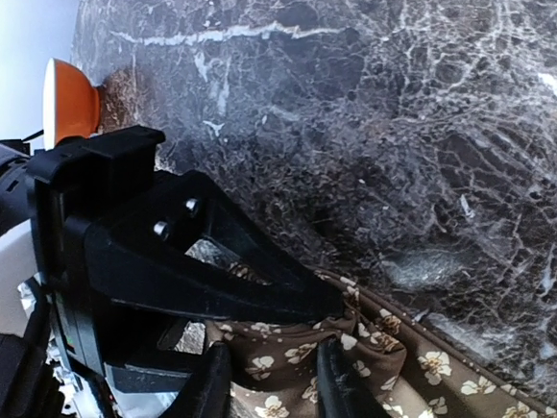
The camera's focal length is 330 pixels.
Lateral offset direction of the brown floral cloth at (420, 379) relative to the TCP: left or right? right
